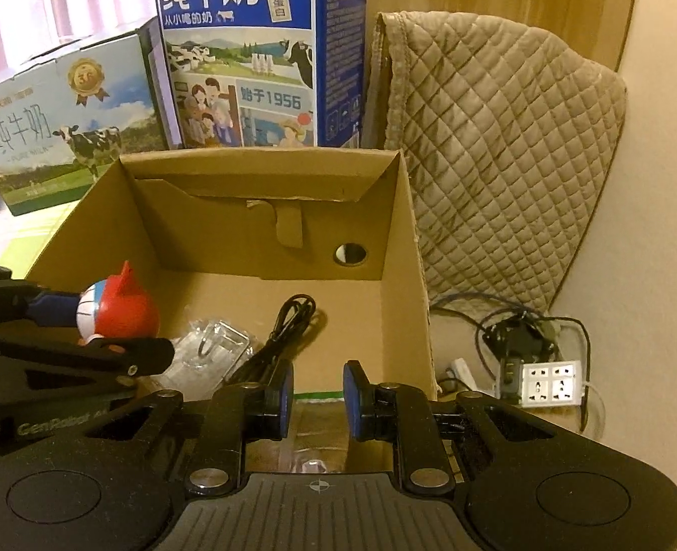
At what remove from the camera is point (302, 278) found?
1.063ft

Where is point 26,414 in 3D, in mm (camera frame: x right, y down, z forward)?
(-78, 35, 65)

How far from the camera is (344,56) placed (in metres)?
0.323

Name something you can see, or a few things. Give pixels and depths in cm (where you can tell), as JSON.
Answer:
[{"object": "quilted beige cover", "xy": [500, 132], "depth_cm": 44.8}, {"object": "clear plastic package", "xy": [206, 351]}, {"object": "pale blue milk case", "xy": [64, 128], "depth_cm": 33.1}, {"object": "white power strip", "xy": [553, 384], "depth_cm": 51.6}, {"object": "tall blue milk carton case", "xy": [259, 42], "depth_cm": 30.1}, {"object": "coiled black cable", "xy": [282, 339]}]

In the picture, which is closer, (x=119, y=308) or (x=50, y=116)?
(x=119, y=308)

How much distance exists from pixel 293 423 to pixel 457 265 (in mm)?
474

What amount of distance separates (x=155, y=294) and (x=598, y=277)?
0.676m

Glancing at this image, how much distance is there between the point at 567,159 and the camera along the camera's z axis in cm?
47.6

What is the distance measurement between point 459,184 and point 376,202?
0.282 metres

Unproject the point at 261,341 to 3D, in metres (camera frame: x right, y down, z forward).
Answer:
(-0.059, 0.050, 0.279)

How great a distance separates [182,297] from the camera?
310 millimetres

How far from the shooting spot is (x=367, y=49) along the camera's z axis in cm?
38.2

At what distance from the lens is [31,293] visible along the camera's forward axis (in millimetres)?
138

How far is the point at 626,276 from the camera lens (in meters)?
0.482

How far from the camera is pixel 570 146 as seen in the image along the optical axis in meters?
0.463

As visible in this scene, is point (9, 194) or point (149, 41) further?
point (9, 194)

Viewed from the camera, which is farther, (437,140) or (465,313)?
(465,313)

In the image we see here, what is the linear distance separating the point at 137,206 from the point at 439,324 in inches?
22.38
